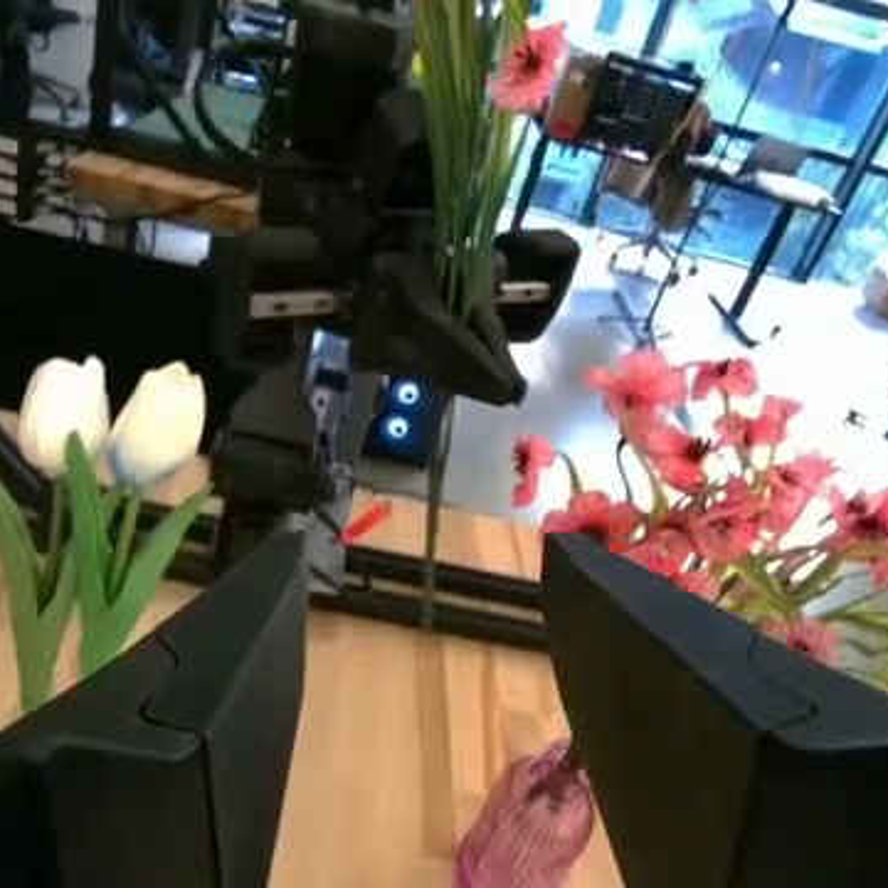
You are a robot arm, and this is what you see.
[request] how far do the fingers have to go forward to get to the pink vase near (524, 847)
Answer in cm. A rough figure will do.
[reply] 24 cm.
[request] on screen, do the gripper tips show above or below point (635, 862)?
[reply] Above.
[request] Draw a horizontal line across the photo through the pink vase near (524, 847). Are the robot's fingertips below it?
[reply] No.
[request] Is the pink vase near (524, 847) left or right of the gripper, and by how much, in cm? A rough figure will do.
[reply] Right: 8 cm.
